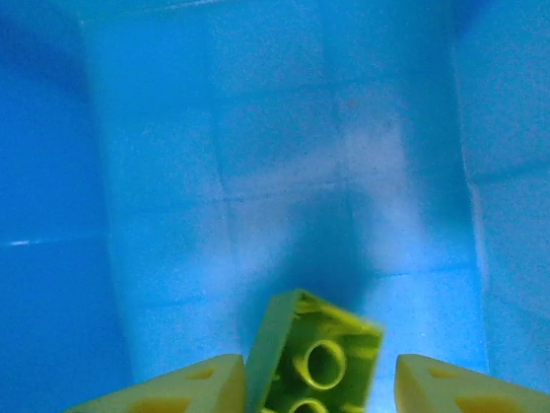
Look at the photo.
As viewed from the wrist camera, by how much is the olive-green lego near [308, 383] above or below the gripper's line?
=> 9 mm down
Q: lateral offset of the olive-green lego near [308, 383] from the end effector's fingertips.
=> 3 mm left
